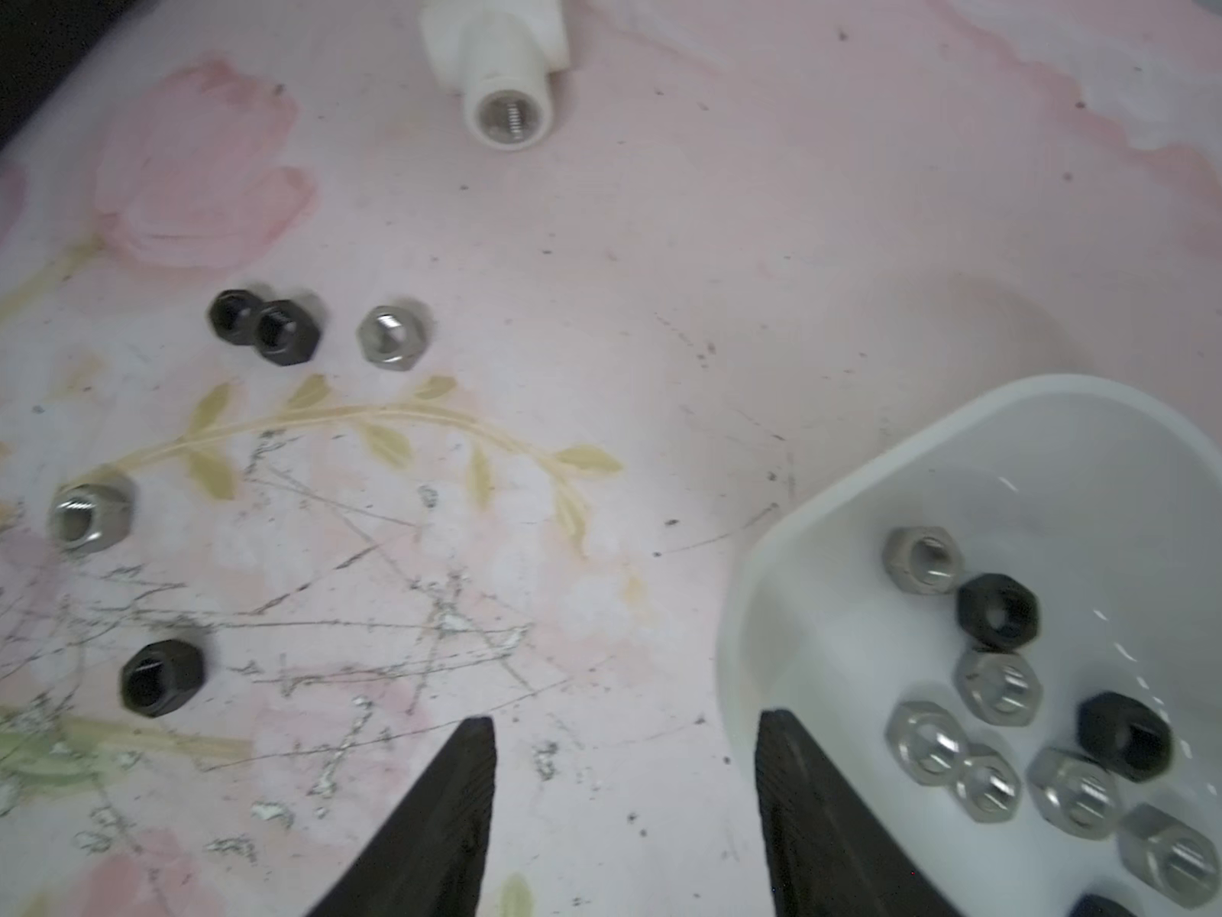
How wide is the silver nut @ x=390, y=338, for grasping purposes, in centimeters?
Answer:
3.1 centimeters or so.
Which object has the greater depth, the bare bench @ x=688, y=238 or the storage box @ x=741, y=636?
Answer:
Looks like the bare bench.
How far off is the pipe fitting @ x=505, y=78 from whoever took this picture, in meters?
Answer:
Around 0.228 meters.
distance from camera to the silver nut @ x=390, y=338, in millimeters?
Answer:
The silver nut @ x=390, y=338 sits about 233 millimeters away.
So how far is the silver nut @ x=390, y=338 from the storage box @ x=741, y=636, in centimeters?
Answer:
About 19.5 centimeters, straight-line.
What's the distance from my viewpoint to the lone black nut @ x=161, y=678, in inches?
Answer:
Maybe 8.2 inches.
